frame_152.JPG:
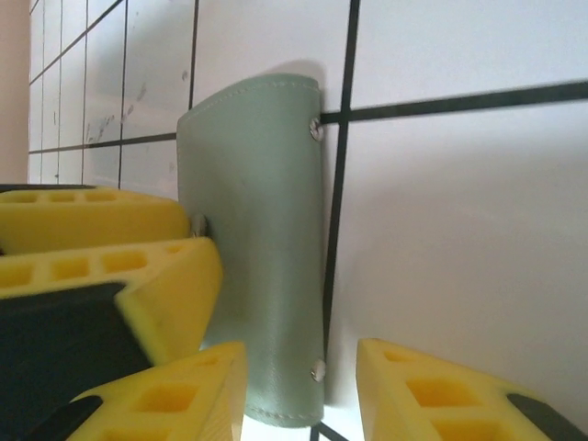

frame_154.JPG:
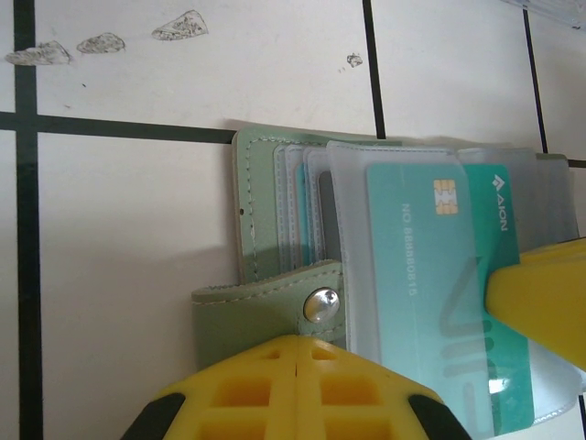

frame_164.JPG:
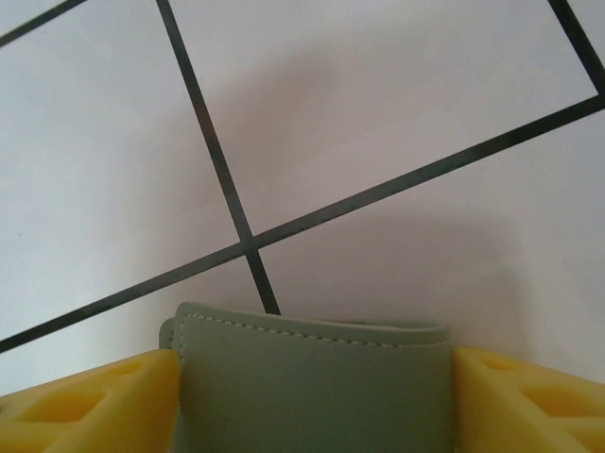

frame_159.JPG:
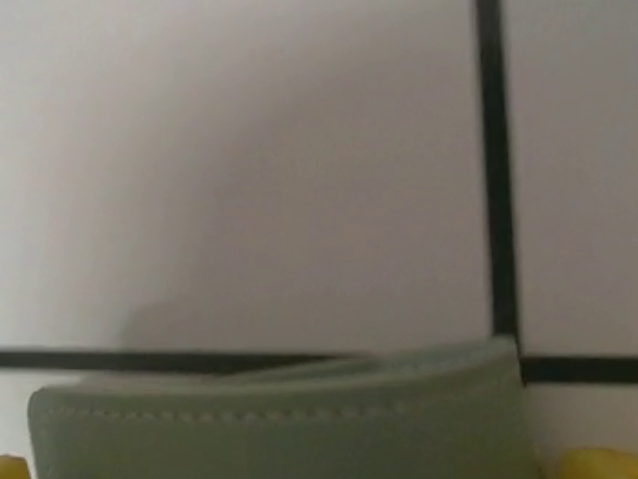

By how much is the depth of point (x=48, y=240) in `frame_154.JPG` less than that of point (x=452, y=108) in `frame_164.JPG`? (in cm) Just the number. 2.2
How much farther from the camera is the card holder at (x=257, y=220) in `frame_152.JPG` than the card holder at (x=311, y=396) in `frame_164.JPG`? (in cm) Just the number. 3.1
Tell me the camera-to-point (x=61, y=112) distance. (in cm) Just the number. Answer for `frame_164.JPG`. 12.3
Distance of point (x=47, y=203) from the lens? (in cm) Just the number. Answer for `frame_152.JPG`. 11.5
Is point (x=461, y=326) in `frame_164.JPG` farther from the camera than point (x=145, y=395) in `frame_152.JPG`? yes
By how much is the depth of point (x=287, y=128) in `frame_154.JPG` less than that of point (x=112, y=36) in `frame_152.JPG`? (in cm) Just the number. 15.9
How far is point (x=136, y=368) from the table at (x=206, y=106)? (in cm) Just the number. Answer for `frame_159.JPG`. 4.4
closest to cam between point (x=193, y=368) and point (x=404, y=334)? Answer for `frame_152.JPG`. point (x=193, y=368)
